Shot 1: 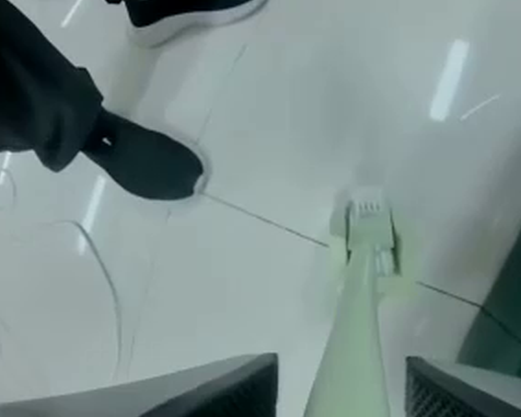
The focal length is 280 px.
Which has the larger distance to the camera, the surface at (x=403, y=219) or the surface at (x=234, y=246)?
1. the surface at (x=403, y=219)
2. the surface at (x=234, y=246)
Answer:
2. the surface at (x=234, y=246)
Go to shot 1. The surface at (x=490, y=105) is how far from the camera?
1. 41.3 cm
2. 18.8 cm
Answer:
1. 41.3 cm
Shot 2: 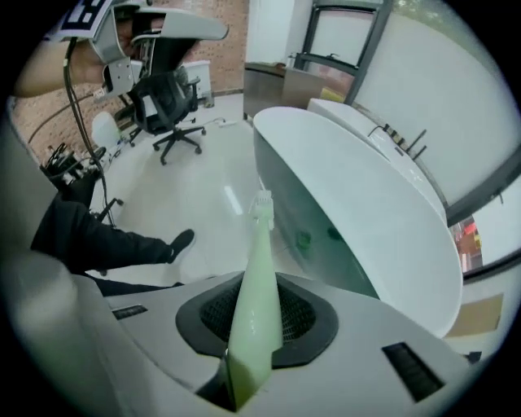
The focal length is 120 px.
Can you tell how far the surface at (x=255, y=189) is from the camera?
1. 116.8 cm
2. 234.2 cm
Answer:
1. 116.8 cm
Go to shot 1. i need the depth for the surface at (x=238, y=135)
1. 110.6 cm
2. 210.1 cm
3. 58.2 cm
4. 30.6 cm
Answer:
3. 58.2 cm
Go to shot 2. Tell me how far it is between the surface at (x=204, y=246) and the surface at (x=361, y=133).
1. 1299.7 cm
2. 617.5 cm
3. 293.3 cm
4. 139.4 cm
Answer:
4. 139.4 cm
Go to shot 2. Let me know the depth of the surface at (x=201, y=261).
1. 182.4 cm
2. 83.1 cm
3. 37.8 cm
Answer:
2. 83.1 cm
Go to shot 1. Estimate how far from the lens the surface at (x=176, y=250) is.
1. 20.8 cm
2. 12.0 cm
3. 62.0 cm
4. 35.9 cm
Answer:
3. 62.0 cm
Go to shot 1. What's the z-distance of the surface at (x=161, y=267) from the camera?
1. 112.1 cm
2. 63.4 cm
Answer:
2. 63.4 cm
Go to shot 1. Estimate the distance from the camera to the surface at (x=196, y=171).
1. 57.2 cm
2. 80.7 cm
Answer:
1. 57.2 cm
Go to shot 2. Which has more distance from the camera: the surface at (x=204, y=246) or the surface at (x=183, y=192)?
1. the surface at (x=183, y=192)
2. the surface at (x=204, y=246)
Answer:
1. the surface at (x=183, y=192)
